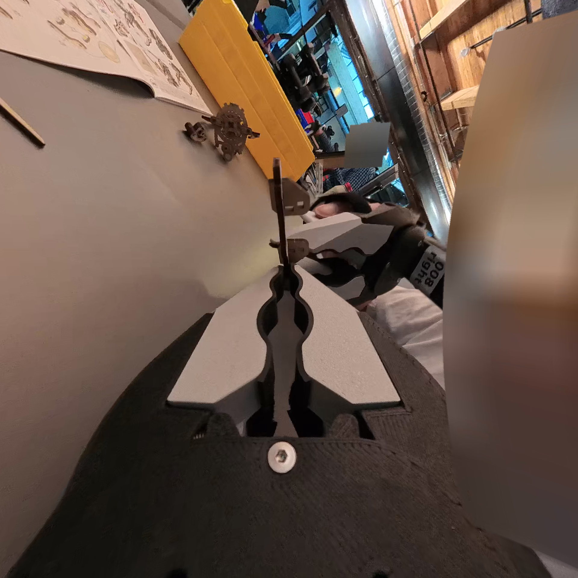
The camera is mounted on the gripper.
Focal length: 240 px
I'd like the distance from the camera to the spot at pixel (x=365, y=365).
The spot at pixel (x=365, y=365) sits about 7.4 cm away.
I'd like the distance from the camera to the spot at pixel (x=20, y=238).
The spot at pixel (x=20, y=238) sits about 10.1 cm away.
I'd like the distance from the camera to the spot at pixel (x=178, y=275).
The spot at pixel (x=178, y=275) sits about 16.9 cm away.
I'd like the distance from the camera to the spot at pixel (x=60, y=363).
The spot at pixel (x=60, y=363) sits about 9.5 cm away.
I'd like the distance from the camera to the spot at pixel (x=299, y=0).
The spot at pixel (x=299, y=0) sits about 474.7 cm away.
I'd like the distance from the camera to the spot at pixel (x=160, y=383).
The spot at pixel (x=160, y=383) sits about 6.9 cm away.
